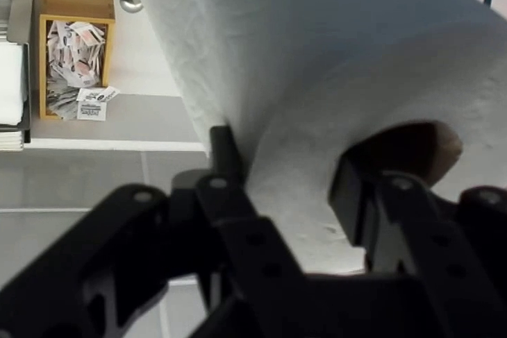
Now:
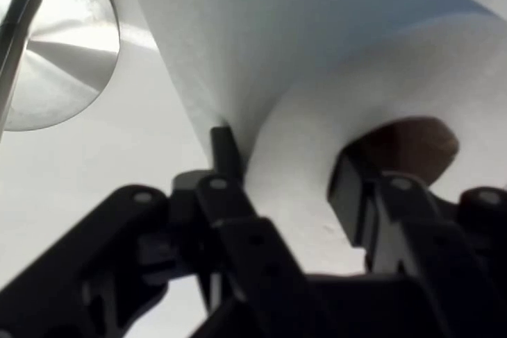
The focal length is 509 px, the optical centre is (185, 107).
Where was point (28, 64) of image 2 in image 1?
out of view
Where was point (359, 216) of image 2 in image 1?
on the gripper
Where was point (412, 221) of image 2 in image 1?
on the gripper
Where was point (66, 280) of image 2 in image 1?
on the gripper
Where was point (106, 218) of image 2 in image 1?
on the gripper
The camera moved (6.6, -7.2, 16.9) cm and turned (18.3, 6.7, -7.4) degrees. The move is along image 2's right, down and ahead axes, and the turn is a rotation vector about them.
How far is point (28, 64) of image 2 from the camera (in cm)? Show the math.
Match in image 1: out of view, so can't triangulate
Estimated depth ~ 41.1 cm
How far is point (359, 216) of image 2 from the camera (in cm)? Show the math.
Match in image 1: it moves with the camera, so can't triangulate
Estimated depth ~ 13.7 cm
